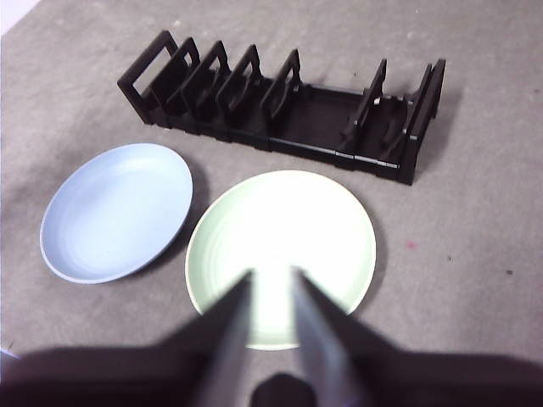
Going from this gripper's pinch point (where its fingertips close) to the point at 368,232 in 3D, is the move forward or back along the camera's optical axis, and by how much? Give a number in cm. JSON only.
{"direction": "forward", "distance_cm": 26.1}

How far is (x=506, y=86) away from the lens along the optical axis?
477 millimetres

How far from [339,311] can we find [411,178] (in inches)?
13.95

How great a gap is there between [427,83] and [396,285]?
0.700ft

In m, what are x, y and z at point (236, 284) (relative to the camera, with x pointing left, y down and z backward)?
(0.012, 0.024, -0.111)

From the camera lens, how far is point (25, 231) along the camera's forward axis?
20.38 inches

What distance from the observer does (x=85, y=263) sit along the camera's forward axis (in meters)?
0.460

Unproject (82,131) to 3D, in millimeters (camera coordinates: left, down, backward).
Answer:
(309, -113, -608)

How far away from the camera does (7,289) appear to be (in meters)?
0.471

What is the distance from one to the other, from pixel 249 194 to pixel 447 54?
336mm

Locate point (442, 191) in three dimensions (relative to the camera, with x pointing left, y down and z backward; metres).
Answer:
(-0.179, -0.012, -0.420)

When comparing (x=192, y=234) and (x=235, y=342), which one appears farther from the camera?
(x=192, y=234)

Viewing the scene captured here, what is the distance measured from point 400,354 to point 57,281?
49.8cm

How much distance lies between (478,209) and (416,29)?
0.316 metres

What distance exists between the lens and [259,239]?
1.435 ft

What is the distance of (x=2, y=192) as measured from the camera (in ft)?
1.871

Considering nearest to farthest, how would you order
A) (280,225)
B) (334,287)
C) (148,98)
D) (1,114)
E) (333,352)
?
(333,352), (334,287), (280,225), (148,98), (1,114)

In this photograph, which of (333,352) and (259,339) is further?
(259,339)

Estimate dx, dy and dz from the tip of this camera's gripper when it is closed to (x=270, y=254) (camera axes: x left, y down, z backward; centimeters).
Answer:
(0.9, 3.2, -29.0)

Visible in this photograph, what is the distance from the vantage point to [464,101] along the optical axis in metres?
0.478

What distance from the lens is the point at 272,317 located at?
1.263 ft

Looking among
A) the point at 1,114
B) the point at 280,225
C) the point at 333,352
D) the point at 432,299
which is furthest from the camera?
the point at 1,114

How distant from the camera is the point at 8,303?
459 mm

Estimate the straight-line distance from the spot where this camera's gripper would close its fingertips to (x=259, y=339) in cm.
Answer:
26.6

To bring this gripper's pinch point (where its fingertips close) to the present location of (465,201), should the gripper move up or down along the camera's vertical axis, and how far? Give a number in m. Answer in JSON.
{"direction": "up", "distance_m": 0.027}

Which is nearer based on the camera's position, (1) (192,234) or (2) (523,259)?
(2) (523,259)

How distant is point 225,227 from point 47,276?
227mm
